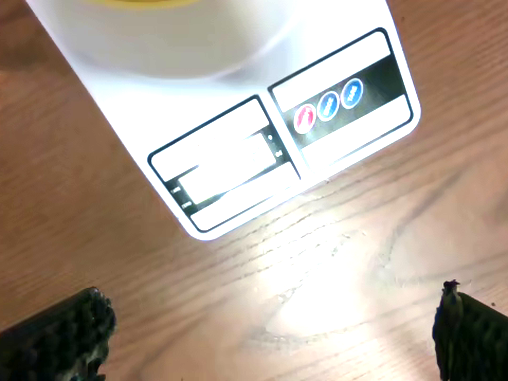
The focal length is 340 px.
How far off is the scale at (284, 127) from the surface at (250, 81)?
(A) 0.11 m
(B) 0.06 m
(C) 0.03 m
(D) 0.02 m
(C)

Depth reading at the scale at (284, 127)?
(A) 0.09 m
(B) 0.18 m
(B)

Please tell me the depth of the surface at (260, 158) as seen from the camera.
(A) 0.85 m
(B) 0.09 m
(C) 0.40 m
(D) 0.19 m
(D)

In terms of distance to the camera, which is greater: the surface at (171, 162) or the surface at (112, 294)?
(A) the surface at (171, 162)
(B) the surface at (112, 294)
(B)

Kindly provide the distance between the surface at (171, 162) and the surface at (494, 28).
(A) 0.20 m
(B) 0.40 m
(A)

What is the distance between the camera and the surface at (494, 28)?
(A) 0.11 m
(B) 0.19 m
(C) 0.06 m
(B)

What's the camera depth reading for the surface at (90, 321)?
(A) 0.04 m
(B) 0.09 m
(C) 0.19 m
(B)

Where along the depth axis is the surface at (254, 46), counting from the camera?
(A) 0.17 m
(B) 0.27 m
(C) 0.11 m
(A)

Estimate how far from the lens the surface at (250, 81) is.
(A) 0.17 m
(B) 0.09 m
(A)

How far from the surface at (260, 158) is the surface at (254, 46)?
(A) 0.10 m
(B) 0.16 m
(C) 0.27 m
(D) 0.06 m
(D)

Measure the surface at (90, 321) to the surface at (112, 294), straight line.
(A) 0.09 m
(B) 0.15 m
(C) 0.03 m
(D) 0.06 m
(B)

